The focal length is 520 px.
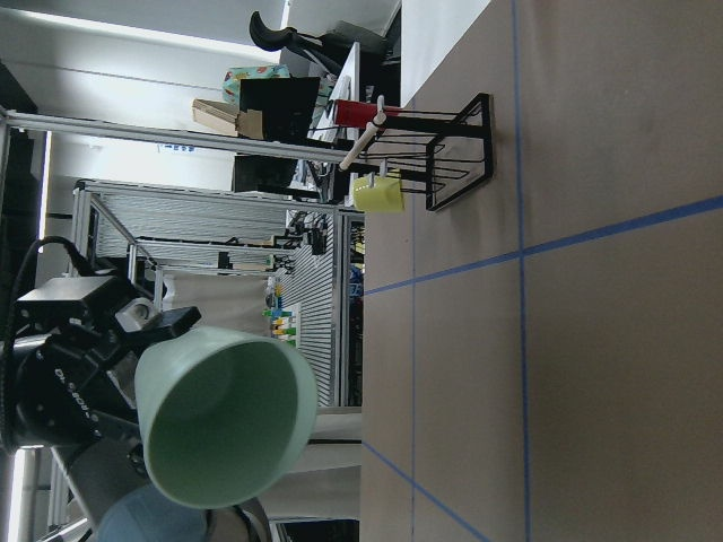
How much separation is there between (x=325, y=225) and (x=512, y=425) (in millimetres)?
1649

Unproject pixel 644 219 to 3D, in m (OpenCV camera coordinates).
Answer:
(0.261, -0.046, 0.481)

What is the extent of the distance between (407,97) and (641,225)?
1.089 meters

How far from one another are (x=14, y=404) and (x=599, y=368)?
0.508 metres

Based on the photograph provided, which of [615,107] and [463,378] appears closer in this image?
[615,107]

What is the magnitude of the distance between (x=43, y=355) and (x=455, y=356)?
0.635 m

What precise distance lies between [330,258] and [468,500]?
4.750 ft

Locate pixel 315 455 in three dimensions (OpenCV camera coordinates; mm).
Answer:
(-166, 674, 1881)

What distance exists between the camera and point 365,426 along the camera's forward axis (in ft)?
4.518

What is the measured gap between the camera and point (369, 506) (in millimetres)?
1296

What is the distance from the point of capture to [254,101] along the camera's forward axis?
2.142 m

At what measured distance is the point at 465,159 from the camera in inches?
33.45

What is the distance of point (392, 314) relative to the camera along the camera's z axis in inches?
47.06

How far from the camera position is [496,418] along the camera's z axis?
2.364ft

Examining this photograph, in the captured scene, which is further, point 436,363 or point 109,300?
point 436,363

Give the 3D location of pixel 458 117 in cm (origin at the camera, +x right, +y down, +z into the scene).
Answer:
(16.0, -25.2, 86.7)

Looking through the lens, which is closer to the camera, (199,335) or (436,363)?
(199,335)

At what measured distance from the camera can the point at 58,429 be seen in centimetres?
35.9

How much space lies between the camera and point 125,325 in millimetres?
325

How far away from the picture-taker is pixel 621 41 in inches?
20.40

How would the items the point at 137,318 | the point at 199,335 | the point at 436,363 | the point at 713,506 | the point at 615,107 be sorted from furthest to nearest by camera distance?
the point at 436,363 → the point at 615,107 → the point at 713,506 → the point at 137,318 → the point at 199,335

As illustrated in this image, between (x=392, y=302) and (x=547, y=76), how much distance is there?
0.659 meters

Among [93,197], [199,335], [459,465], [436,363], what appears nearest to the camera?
[199,335]
